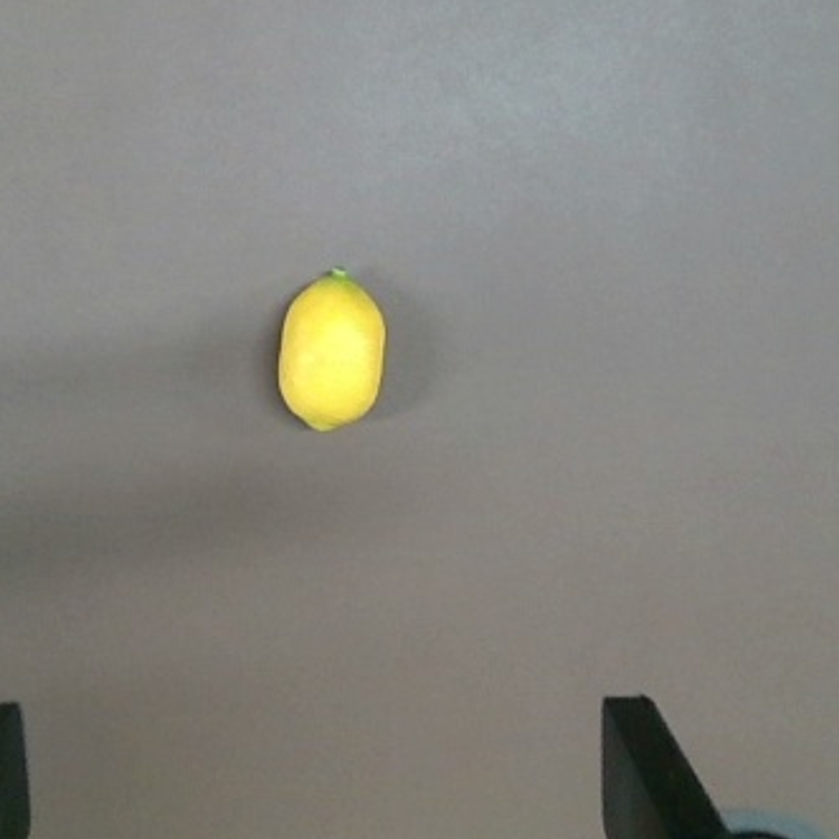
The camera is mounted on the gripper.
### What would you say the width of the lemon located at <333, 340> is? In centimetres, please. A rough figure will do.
About 6 cm.

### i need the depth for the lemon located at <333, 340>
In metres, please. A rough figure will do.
About 0.55 m.

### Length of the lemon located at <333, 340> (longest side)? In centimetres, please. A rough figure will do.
About 9 cm.

